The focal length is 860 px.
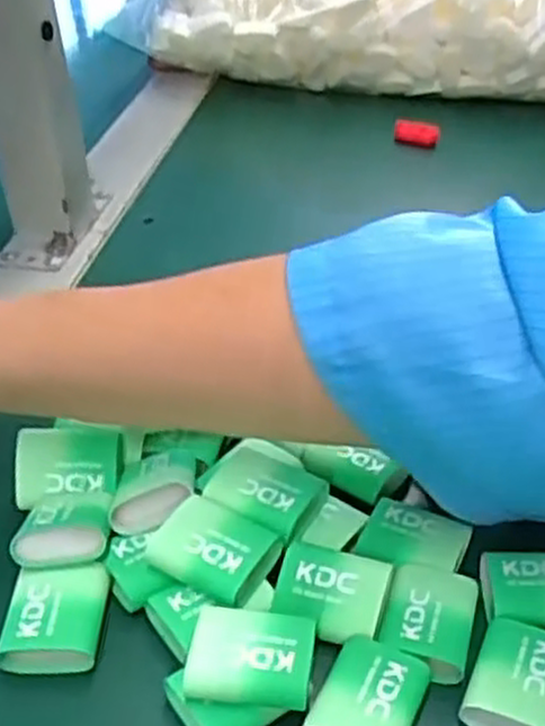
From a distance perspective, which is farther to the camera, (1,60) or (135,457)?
(1,60)

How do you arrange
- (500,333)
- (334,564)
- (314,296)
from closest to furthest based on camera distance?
1. (500,333)
2. (314,296)
3. (334,564)

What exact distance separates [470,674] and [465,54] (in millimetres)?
550

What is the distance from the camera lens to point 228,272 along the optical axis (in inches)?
12.62

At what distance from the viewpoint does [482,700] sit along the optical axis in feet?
0.94

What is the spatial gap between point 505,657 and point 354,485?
0.11m

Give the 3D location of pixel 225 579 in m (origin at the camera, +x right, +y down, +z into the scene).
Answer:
(-0.017, 0.081, 0.317)

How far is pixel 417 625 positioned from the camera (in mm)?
314

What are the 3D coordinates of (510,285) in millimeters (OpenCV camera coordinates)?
(77, -24, 271)

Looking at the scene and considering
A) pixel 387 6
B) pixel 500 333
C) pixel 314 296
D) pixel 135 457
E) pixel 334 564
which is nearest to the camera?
pixel 500 333

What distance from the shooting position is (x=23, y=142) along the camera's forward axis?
1.690 ft

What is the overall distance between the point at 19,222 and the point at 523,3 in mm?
420

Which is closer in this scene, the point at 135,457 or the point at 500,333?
the point at 500,333

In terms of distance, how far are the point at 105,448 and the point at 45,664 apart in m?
0.10

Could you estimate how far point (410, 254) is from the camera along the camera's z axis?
28.9cm

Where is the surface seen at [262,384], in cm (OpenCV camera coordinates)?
(-0.2, 0.9, 31.8)

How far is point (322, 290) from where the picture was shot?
0.30 meters

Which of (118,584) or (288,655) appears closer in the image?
(288,655)

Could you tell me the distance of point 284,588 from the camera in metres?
0.33

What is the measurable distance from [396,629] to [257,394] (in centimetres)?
10.3

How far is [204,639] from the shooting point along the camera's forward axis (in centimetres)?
29.1

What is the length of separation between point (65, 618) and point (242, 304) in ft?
0.43

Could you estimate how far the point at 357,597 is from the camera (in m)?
0.32
